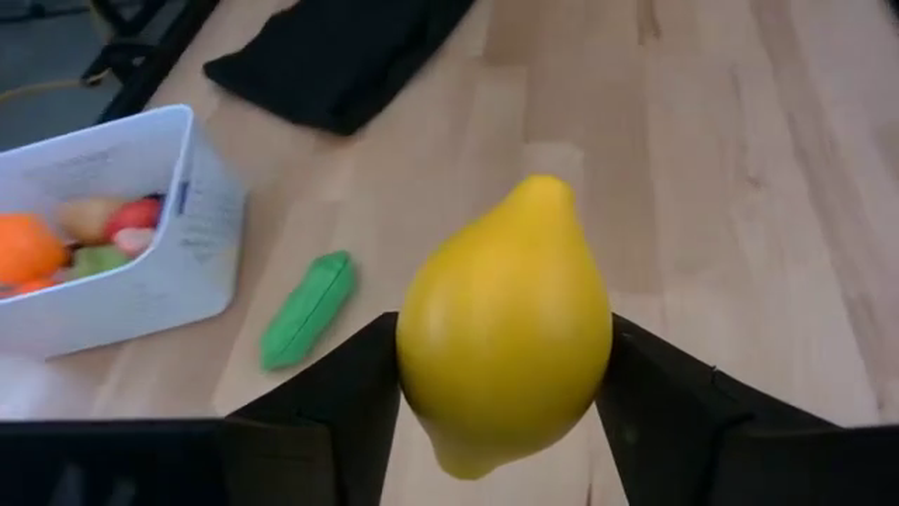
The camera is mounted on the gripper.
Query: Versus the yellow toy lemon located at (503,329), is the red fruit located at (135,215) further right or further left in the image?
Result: left
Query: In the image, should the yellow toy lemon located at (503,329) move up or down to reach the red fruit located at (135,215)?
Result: up
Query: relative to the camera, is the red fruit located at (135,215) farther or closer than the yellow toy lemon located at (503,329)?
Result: farther
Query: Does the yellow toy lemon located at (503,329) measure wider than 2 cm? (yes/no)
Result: yes
